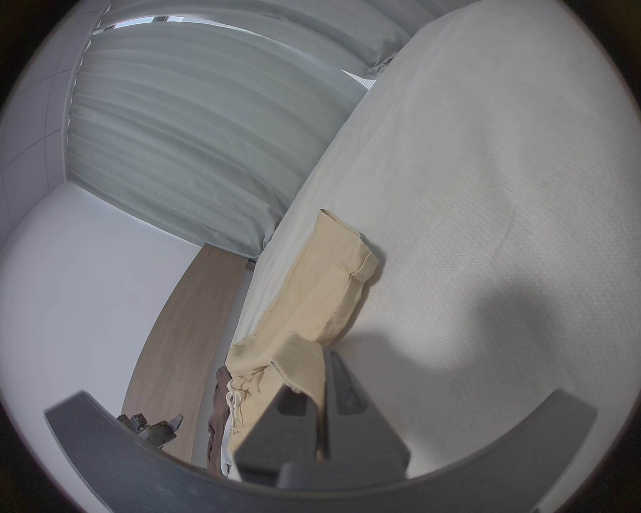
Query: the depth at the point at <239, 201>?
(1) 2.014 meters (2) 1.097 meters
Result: (2) 1.097 meters
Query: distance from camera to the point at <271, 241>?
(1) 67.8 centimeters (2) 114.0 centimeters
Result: (2) 114.0 centimeters
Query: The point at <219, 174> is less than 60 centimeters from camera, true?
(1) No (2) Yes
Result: (1) No
